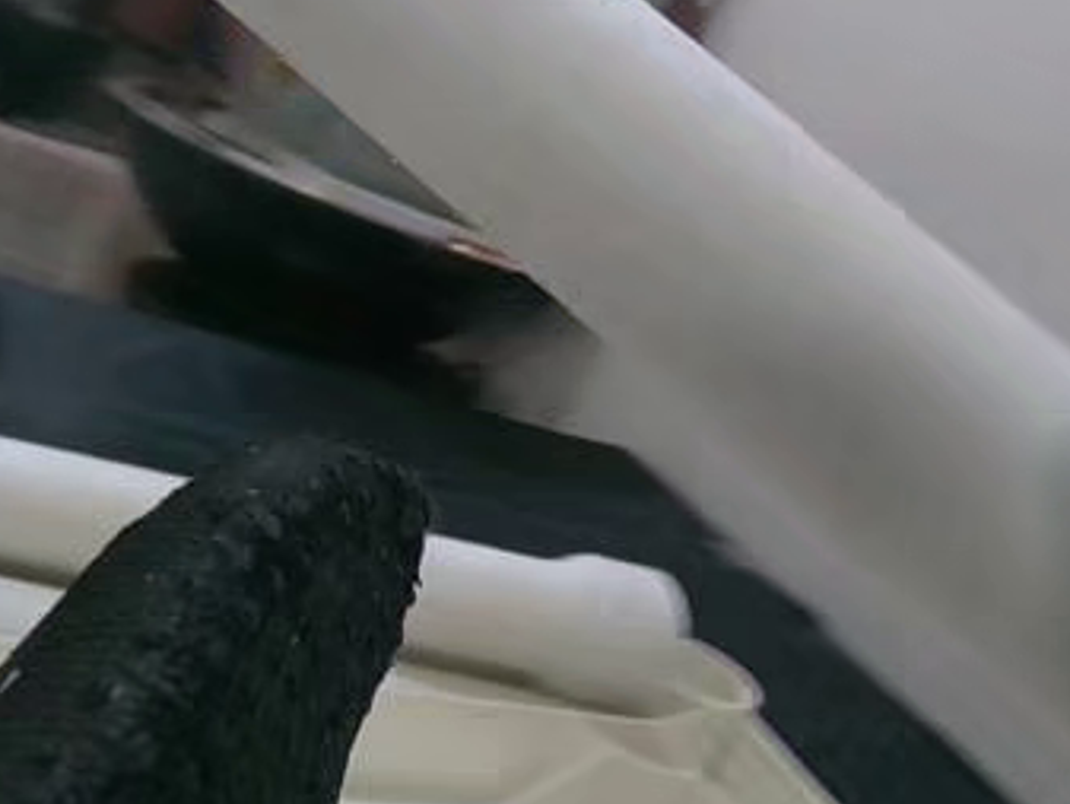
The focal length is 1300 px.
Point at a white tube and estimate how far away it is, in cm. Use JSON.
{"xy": [925, 433], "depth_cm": 11.2}
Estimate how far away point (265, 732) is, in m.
0.072
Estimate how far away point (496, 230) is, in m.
0.127
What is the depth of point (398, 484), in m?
0.100
